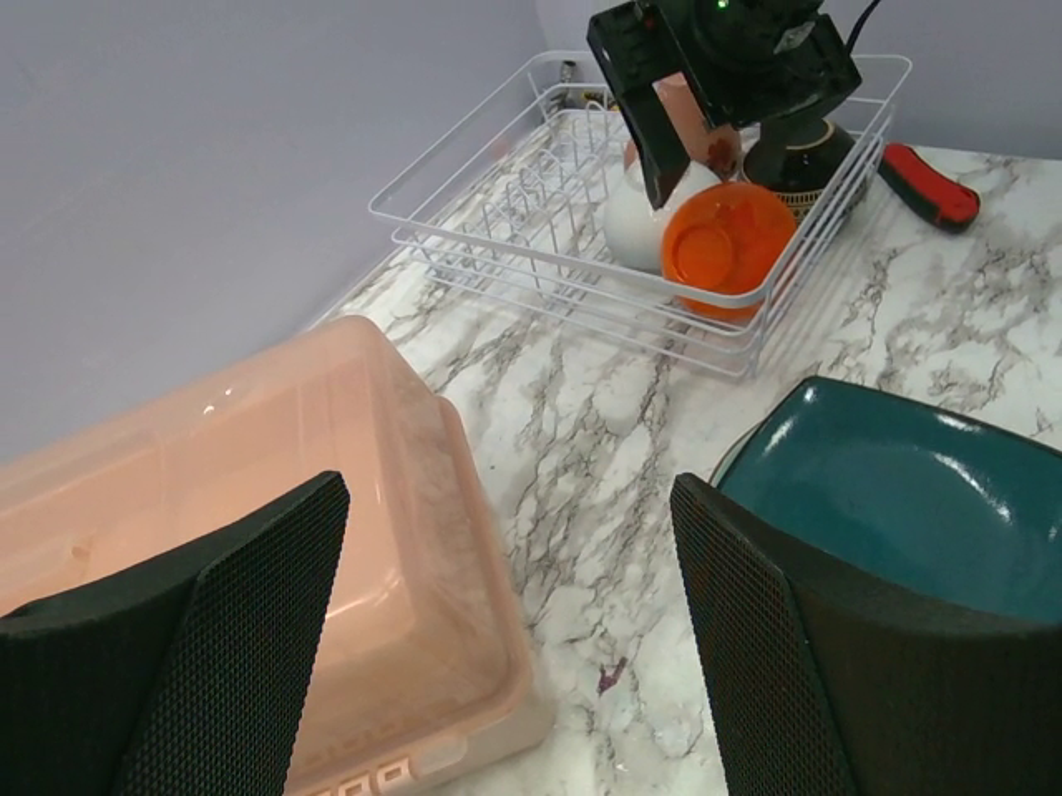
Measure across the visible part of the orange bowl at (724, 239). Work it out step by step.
Actual size ≈ 9.2 cm
Opposite edges: (695, 286), (757, 186)
Size in pixels = √((757 - 695)² + (286 - 186)²) = 118 px
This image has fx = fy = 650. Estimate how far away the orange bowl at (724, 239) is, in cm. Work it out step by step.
Depth = focal length · actual size / size in pixels = 650 · 9.2 / 118 = 50.7 cm
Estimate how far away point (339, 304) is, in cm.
75.2
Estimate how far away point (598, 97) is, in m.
0.873
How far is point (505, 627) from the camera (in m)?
0.318
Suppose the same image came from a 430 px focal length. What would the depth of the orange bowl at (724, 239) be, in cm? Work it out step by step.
Depth = focal length · actual size / size in pixels = 430 · 9.2 / 118 = 33.5 cm
